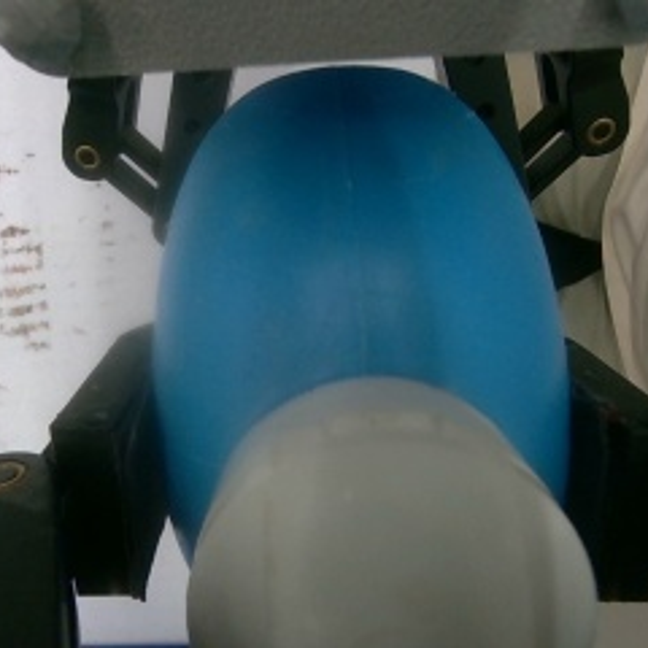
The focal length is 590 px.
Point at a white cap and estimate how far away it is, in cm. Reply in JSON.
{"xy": [390, 538], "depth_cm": 5.6}
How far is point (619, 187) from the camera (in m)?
0.441
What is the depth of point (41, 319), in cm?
34.3
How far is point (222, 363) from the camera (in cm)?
7.6
